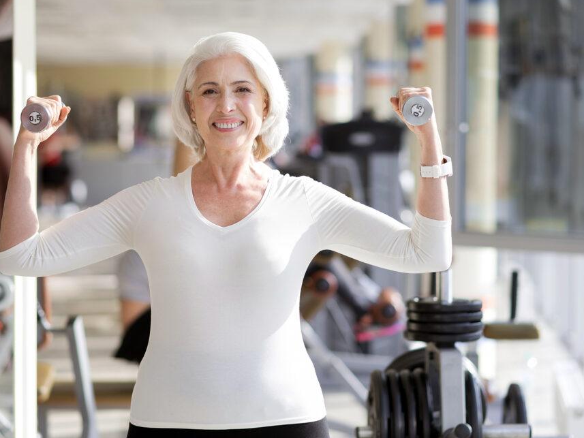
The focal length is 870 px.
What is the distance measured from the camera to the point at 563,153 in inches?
253

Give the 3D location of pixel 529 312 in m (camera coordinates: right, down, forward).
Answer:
(2.04, 0.80, 7.51)

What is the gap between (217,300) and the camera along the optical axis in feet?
5.14

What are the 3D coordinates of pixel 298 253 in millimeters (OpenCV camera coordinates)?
(13, 65, 1639)

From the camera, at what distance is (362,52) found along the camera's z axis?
1560 cm

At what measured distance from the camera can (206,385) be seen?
5.11 feet

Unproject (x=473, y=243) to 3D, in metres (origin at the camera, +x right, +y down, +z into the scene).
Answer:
(0.66, 0.09, 3.19)

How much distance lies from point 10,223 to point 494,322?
5.19 feet

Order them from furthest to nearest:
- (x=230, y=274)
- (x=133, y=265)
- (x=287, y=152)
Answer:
(x=287, y=152)
(x=133, y=265)
(x=230, y=274)

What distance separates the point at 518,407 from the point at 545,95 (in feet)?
14.7

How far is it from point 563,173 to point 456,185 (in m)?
3.68

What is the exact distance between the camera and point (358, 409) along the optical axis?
15.4 ft

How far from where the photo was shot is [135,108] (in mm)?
23550

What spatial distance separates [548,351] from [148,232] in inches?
204

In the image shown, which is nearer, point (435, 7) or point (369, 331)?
point (369, 331)

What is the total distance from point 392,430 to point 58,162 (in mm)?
14440

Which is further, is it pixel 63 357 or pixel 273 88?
pixel 63 357

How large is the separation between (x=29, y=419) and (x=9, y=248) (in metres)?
0.91

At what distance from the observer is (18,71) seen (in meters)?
2.16

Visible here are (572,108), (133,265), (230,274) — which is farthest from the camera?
(572,108)

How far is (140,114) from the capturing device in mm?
23535

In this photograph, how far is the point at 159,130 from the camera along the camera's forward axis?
23.4 metres
